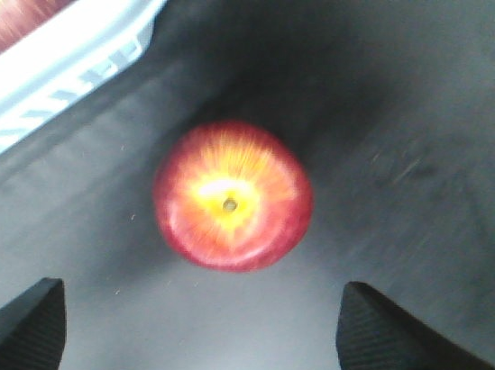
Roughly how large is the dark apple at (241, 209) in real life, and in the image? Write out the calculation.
Real size: about 7.6 cm
Edges: (175, 144), (285, 253)
Apparent size = sqrt((285 - 175)^2 + (253 - 144)^2) = 155 px
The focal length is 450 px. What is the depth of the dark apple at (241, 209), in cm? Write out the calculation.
Distance from the camera = focal length * real size / apparent size = 450 * 7.6 / 155 = 22.1 cm
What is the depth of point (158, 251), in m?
0.276
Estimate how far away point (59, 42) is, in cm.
12.0
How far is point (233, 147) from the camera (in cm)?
21.2
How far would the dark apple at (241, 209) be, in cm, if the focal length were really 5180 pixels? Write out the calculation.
Distance from the camera = focal length * real size / apparent size = 5180 * 7.6 / 155 = 254.0 cm
